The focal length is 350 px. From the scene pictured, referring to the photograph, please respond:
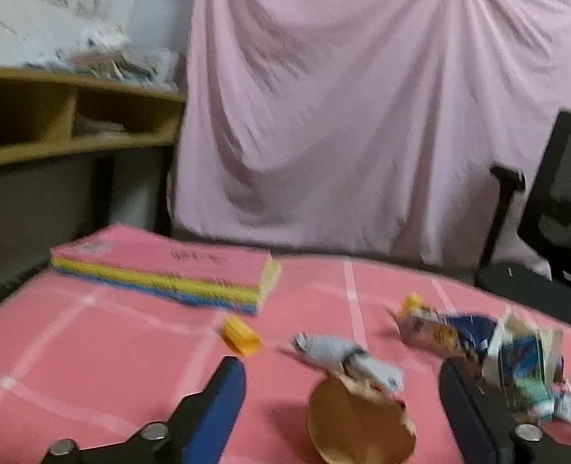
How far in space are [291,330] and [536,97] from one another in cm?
119.4

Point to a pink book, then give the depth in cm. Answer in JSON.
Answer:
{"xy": [169, 268], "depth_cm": 29.0}

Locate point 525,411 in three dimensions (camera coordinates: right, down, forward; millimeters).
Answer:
(153, 114, 161)

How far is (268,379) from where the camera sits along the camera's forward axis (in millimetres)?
191

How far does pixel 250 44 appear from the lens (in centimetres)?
98.7

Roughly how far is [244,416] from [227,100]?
101.1 cm

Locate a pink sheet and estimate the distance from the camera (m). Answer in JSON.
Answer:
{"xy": [366, 90], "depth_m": 0.989}

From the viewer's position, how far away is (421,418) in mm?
172

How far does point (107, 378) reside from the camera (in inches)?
6.41

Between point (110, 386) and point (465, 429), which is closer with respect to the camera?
point (465, 429)

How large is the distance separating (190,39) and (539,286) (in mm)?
1175

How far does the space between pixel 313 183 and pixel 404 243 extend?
13.46 inches

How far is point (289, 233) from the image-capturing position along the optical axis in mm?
1128

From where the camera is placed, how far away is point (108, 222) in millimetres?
1223

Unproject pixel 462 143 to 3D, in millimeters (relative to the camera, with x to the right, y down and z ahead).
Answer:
(544, -294, 964)

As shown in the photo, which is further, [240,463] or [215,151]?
[215,151]

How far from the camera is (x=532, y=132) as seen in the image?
3.019 feet

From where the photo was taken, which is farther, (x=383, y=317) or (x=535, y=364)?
(x=383, y=317)

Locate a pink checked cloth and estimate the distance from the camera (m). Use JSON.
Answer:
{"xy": [112, 372], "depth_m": 0.168}

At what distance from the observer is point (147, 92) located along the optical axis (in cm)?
77.7
